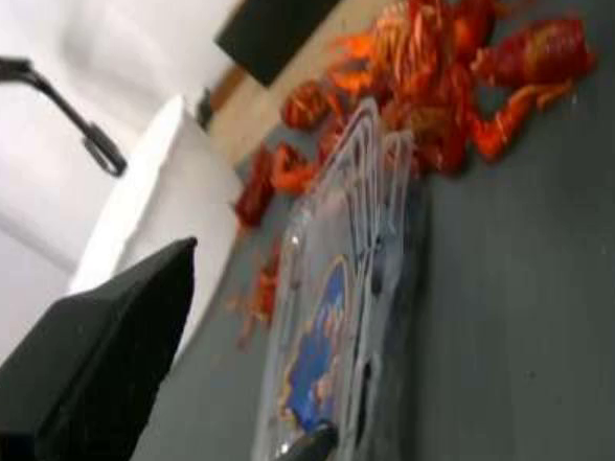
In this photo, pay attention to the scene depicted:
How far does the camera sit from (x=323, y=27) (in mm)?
567

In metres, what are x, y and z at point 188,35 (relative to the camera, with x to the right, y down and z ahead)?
(-0.177, -0.222, 0.793)

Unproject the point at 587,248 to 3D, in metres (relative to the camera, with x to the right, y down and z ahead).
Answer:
(0.107, 0.005, 0.183)

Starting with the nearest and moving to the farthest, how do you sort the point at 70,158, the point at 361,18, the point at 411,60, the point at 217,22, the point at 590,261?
1. the point at 590,261
2. the point at 411,60
3. the point at 361,18
4. the point at 217,22
5. the point at 70,158

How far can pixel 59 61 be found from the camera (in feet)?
3.005

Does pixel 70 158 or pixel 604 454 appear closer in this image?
pixel 604 454

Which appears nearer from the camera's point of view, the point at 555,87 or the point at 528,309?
the point at 528,309

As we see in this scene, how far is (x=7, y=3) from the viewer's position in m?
0.859

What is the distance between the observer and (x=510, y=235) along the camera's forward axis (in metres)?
0.218

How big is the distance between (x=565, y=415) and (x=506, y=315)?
43 millimetres

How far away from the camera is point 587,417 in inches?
6.26

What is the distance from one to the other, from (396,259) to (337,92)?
0.206 metres

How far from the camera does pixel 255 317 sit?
1.306ft

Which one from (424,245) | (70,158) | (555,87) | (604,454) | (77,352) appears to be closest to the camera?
(77,352)

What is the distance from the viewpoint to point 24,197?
117.4 cm

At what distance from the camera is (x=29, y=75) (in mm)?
825

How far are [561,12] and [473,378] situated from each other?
15.3 cm

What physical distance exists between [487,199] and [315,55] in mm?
347

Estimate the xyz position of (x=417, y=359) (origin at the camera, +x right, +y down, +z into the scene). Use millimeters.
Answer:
(52, 46, 235)

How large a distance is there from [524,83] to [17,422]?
221 mm

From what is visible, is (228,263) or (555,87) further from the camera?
(228,263)

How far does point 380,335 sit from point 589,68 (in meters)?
0.132

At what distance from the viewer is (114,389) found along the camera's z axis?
0.288 ft
